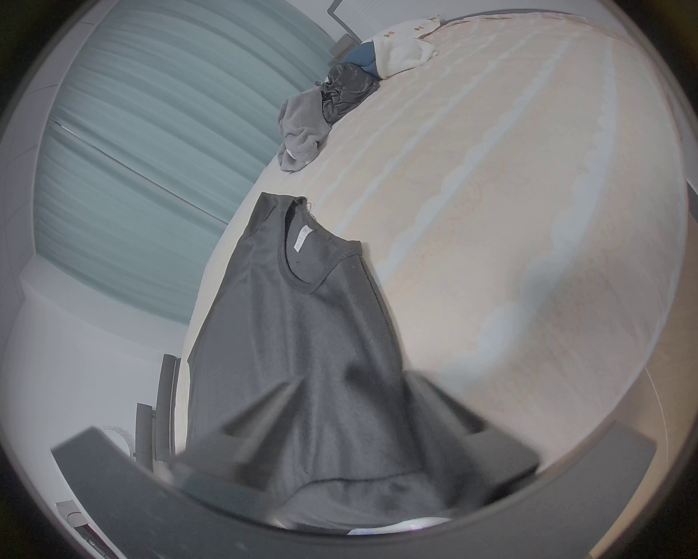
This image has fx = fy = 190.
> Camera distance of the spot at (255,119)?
around 101.7cm
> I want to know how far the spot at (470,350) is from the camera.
around 7.3cm
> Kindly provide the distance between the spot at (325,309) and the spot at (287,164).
around 40.2cm
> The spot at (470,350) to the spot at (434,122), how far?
around 20.5cm
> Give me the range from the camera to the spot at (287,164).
around 39.0cm
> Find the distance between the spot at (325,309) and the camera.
around 14.5cm
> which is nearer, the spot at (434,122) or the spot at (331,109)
the spot at (434,122)
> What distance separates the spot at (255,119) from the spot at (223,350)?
around 154.6cm
